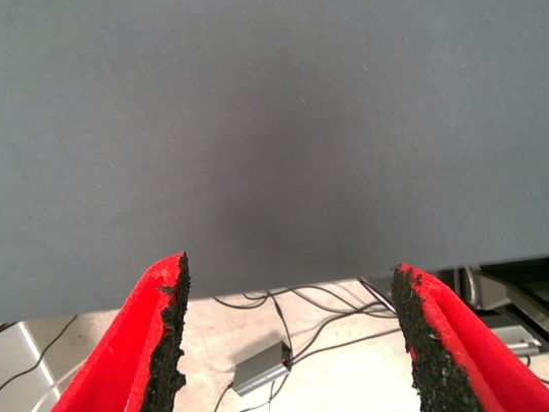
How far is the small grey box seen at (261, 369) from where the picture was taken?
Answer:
1.40m
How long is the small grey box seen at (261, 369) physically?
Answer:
0.25m
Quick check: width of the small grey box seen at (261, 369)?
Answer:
0.11m
